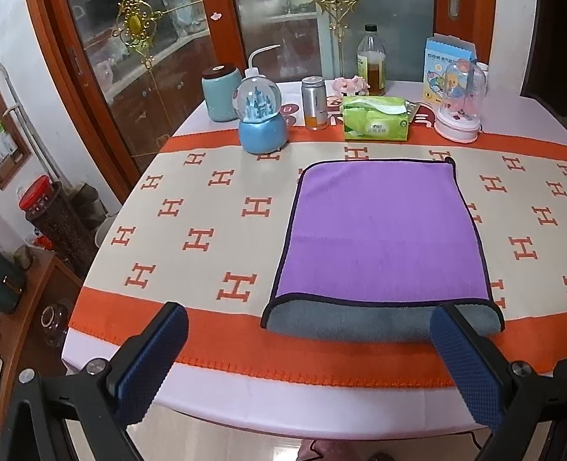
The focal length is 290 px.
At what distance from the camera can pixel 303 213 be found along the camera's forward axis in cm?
45.1

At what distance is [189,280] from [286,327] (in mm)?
170

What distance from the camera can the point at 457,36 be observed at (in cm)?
61.3

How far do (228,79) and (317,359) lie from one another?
2.070ft

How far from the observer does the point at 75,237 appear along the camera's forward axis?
1195mm

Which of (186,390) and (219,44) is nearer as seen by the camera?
(186,390)

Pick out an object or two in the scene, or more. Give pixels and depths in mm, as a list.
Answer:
- tissue pack [376, 119]: 517 mm
- table [233, 357]: 326 mm
- towel [384, 234]: 401 mm
- snow globe [261, 123]: 532 mm
- domed ornament [461, 104]: 478 mm

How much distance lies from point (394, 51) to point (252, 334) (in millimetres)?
881

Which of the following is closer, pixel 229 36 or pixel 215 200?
pixel 215 200

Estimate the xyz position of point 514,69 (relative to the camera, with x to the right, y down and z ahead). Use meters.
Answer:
(0.751, -0.530, 0.612)

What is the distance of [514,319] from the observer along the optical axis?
27.9 centimetres

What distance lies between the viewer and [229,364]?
0.320 meters

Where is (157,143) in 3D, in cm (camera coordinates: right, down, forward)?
(-58.0, -39.1, 120.0)

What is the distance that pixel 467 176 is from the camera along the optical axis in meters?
0.456

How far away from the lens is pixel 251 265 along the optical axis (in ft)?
1.350

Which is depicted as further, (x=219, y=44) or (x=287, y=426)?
(x=219, y=44)

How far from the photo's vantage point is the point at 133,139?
1.193 metres

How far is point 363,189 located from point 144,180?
475 mm
